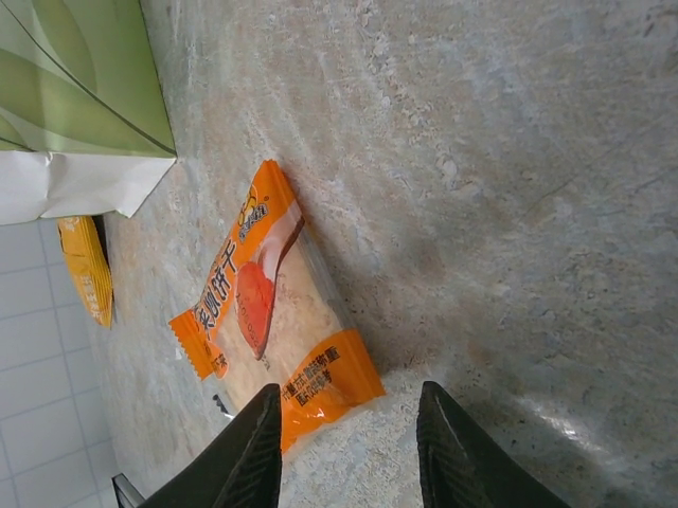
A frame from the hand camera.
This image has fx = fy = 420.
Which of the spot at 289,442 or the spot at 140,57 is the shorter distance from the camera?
the spot at 289,442
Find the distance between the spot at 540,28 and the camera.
6.8cm
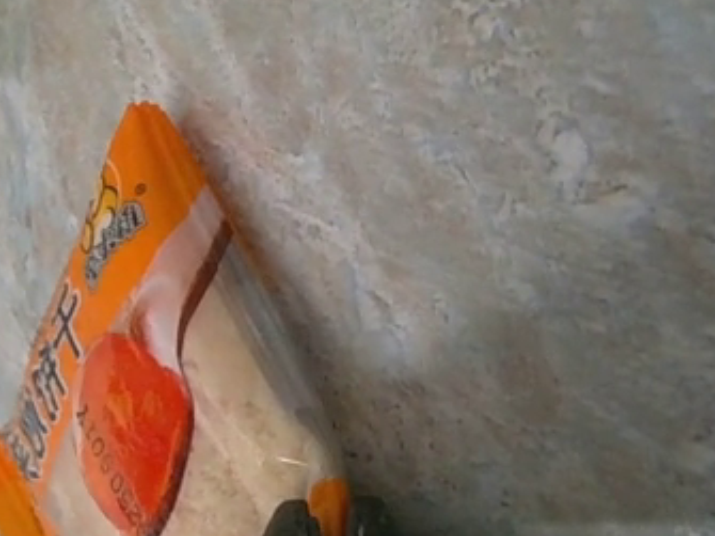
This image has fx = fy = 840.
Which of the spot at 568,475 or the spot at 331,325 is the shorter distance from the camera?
the spot at 568,475
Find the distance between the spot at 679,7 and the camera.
6.1cm
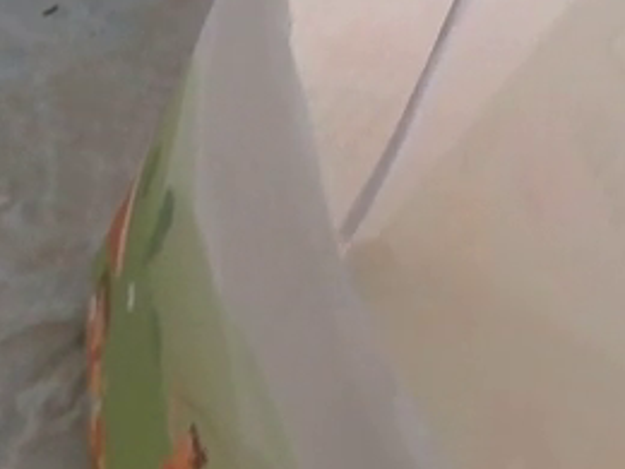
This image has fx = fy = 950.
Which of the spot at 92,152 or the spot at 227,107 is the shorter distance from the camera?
the spot at 227,107
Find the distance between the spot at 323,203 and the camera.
16.0cm
